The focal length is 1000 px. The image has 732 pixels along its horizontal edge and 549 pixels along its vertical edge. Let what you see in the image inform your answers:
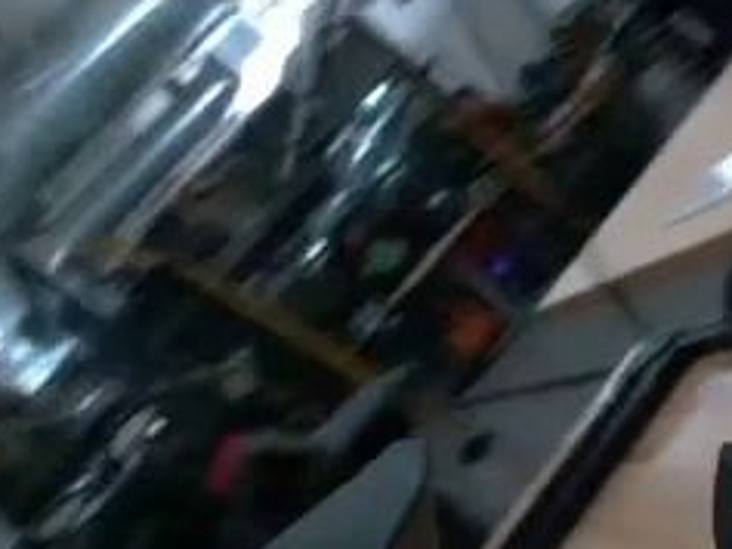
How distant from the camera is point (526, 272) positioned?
17.684 feet

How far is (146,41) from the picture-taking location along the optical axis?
196.86 inches

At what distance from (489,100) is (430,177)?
518 mm

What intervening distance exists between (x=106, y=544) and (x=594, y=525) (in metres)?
0.358

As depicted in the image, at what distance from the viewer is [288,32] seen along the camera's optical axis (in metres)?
5.463

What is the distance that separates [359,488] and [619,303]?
1150 mm

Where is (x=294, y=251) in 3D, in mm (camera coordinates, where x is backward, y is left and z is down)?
(-5513, 366, -121)

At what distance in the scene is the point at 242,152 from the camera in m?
5.503

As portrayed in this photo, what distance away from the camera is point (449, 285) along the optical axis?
544.1cm

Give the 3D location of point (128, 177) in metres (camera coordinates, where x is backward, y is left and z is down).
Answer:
(-5.445, 1.227, -0.506)

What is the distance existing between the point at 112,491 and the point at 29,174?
4.461 m

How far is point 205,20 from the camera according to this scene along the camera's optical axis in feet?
17.295

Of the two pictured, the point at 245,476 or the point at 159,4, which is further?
the point at 159,4

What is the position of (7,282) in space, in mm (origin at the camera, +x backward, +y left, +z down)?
(-4845, 1639, 41)

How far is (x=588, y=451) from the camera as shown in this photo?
0.836 metres

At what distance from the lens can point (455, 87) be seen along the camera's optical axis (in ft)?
17.685

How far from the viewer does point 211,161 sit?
5.500 m

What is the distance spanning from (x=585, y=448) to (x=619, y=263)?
403mm

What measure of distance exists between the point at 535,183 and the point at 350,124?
1.055 metres
